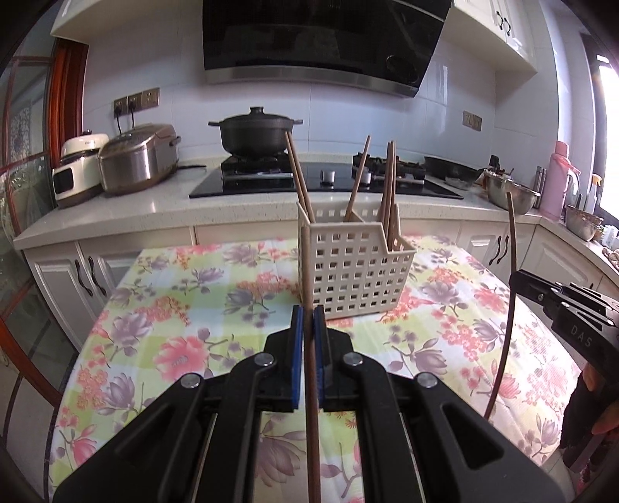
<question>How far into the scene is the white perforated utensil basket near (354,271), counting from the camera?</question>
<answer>The camera is 285 mm from the white perforated utensil basket near (354,271).</answer>
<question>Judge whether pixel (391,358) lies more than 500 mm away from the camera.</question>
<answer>nope</answer>
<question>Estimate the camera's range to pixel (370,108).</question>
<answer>Its depth is about 925 mm.</answer>
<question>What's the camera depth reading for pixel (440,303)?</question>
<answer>Its depth is about 359 mm.</answer>
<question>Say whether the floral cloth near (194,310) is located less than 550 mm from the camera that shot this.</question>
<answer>yep</answer>
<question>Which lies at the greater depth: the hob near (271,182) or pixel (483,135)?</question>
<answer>It's pixel (483,135).</answer>
